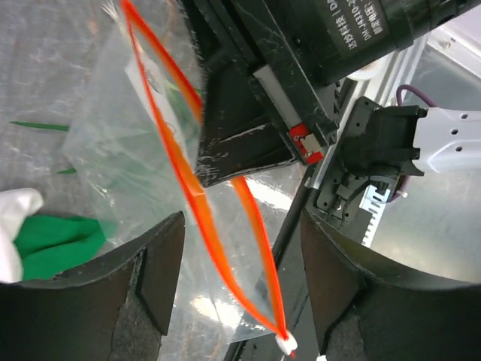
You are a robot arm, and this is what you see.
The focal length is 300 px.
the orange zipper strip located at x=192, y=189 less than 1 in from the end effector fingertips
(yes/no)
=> No.
